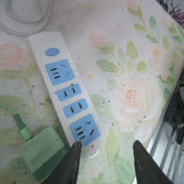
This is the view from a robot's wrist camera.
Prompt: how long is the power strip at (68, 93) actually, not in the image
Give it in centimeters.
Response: Roughly 19.1 centimeters.

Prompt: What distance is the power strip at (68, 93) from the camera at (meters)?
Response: Roughly 0.154 meters.

